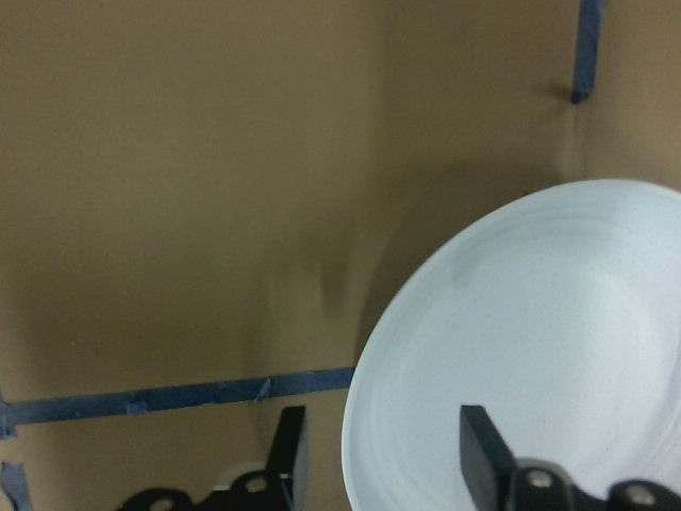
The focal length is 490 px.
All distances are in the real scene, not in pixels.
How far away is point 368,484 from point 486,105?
17.2 centimetres

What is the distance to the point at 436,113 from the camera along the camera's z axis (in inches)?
8.08

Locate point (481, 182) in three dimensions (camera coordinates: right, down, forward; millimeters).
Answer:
(60, -32, 216)

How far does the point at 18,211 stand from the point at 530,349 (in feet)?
0.752

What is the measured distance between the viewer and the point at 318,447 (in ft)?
0.768

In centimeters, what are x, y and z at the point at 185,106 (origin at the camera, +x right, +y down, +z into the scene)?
(-6.1, -5.6, 18.7)

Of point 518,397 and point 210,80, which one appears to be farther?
point 518,397

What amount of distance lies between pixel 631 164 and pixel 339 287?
147 millimetres

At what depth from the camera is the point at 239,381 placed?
21.7 cm

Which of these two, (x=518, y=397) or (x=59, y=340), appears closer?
(x=59, y=340)

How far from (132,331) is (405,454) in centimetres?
13.7

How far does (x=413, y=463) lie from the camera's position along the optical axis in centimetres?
23.8

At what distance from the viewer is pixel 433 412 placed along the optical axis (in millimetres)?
236

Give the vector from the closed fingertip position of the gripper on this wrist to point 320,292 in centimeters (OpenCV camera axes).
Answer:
(-2.2, -4.2, 5.4)

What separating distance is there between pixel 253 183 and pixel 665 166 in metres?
0.191

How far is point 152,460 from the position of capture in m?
0.220

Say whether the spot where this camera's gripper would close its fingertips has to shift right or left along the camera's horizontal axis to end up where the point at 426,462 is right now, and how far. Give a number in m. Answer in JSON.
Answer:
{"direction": "right", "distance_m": 0.028}

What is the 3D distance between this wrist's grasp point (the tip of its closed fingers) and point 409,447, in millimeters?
84

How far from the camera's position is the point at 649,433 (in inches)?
10.40

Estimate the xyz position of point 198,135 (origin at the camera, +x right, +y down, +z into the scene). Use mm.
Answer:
(-57, -46, 190)

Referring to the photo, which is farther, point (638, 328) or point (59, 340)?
point (638, 328)

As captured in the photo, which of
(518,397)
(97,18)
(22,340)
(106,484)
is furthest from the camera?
(518,397)

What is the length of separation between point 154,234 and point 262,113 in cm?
6.4

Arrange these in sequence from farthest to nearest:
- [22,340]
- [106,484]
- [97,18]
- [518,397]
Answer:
[518,397], [106,484], [22,340], [97,18]

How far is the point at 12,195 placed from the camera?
183 millimetres

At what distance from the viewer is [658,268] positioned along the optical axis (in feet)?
0.789

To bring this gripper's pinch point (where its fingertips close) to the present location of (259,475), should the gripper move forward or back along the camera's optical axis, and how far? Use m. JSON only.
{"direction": "back", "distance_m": 0.047}
